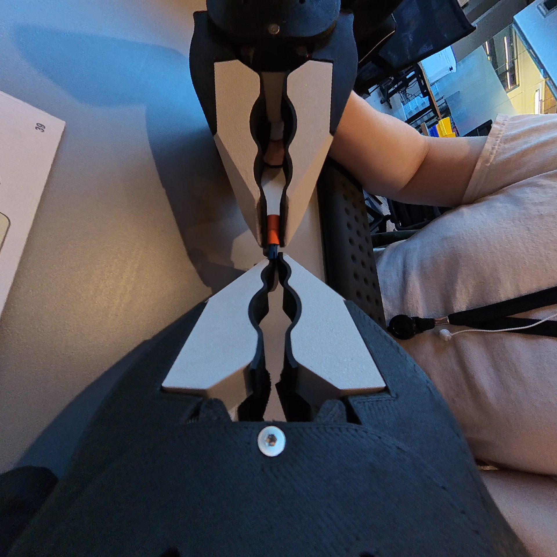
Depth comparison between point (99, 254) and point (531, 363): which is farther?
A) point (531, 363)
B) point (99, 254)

A

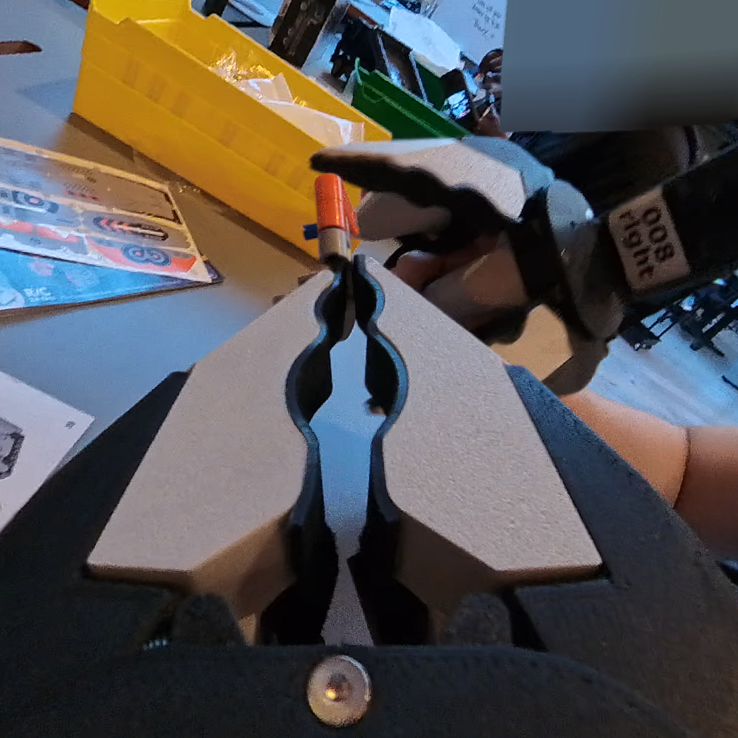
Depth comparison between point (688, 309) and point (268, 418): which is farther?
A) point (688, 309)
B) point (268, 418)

A

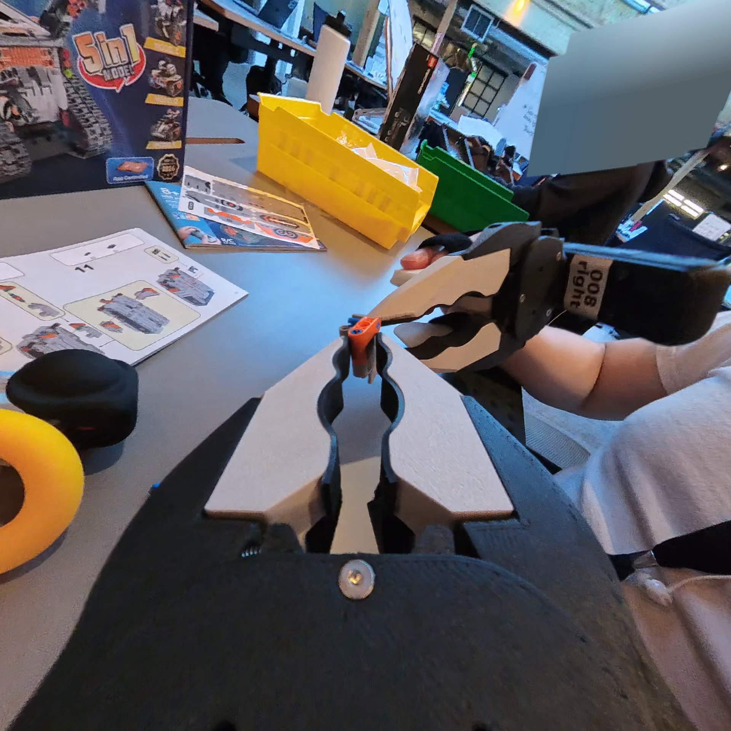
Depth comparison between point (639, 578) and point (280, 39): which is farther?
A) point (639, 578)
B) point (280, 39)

B

